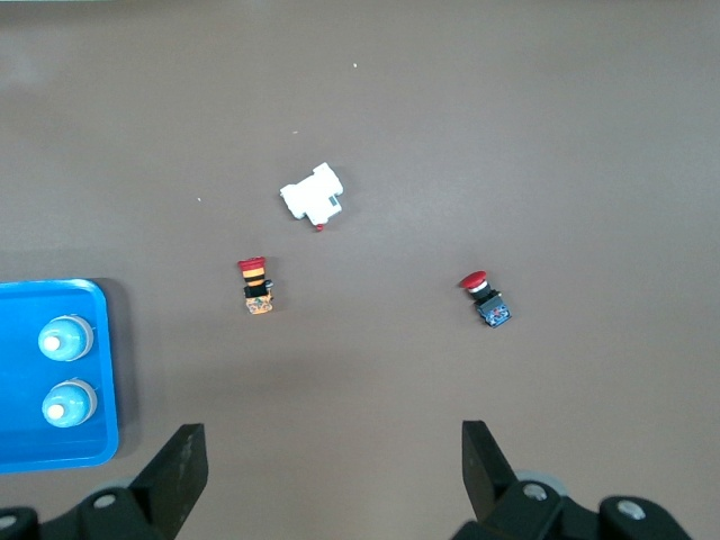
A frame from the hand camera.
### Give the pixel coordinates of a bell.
(64, 338)

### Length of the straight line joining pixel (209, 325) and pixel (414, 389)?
approx. 31.4 cm

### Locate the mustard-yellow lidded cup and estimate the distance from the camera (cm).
I don't see any mustard-yellow lidded cup in this image.

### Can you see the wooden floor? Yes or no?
no

